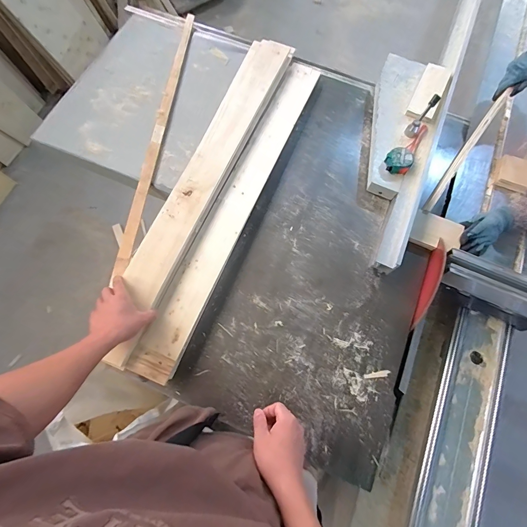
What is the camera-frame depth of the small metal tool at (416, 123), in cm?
83.3
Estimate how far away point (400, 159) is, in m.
0.799
